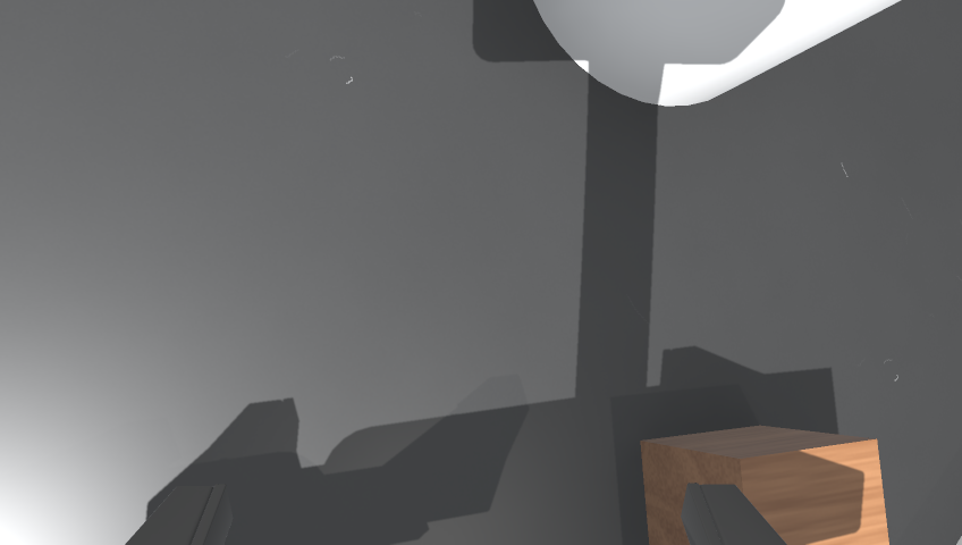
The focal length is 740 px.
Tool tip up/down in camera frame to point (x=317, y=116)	Up
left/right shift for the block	Right by 7 centimetres
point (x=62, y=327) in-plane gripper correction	Left by 8 centimetres; up by 2 centimetres
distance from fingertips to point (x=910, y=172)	20 centimetres
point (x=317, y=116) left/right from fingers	Left by 3 centimetres
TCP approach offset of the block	2 centimetres
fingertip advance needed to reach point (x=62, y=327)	3 centimetres
